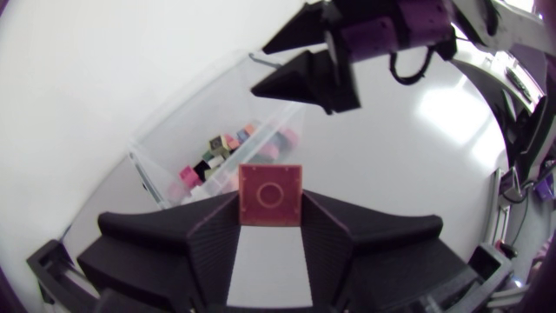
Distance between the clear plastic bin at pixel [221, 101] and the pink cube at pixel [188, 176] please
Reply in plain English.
Approximately 161 mm.

